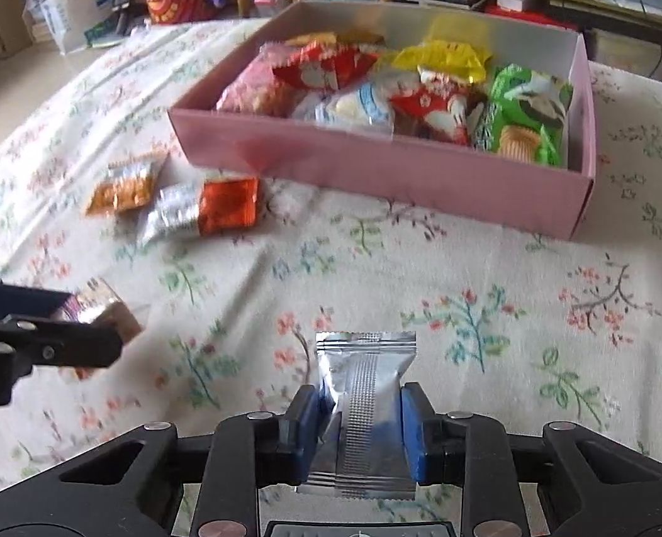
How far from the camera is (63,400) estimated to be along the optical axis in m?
0.202

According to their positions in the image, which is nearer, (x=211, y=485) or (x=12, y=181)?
(x=211, y=485)

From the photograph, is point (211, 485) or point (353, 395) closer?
point (211, 485)

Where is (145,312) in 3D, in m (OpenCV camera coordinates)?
(-0.097, 0.022, 0.231)

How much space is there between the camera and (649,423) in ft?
0.524

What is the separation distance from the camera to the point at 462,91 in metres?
0.240

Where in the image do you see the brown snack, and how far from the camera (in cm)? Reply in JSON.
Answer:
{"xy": [100, 310], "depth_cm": 17.6}

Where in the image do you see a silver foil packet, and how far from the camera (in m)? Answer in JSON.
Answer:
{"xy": [364, 408], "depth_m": 0.126}

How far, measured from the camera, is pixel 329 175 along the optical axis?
0.264 meters

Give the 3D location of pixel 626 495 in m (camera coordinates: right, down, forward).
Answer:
(0.045, 0.035, 0.055)

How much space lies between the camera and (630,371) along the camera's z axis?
17.7cm

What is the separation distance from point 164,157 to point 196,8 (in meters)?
1.318

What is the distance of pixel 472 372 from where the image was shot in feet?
0.626

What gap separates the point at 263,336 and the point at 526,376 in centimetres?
12.0

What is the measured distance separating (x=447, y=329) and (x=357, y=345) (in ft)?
0.265

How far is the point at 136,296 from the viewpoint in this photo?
0.240m

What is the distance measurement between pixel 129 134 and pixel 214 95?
9.6 cm

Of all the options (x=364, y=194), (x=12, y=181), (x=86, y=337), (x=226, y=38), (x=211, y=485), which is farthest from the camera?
(x=226, y=38)

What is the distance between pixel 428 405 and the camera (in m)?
0.105
